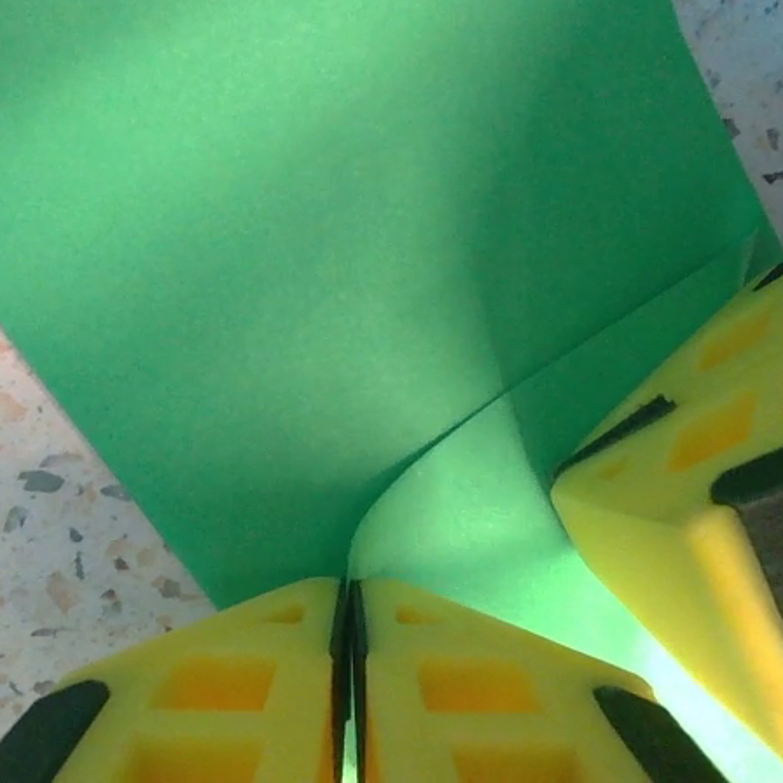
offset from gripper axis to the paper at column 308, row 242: 0.6cm to the left, then 4.7cm up
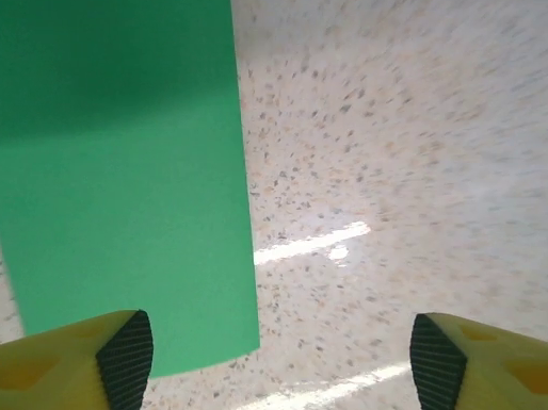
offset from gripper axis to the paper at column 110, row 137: 6.6cm to the left, then 1.5cm up
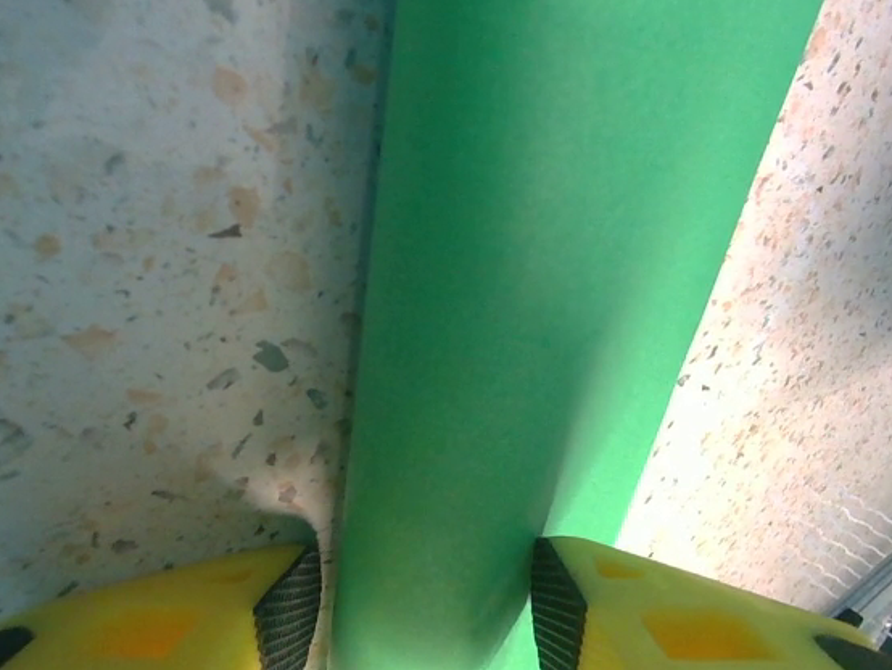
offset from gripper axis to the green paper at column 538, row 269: 1.3cm to the right, then 4.7cm up
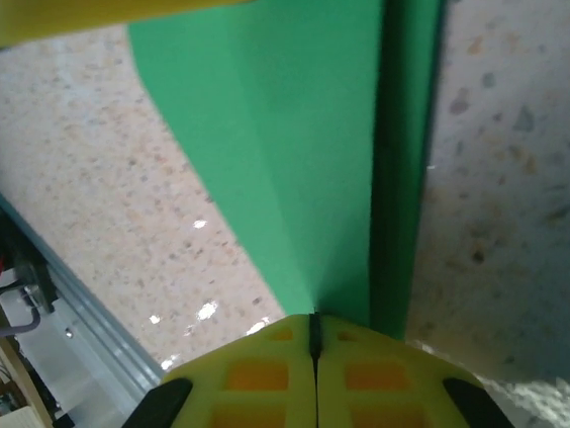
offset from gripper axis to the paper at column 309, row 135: 0.2cm to the left, then 4.6cm up
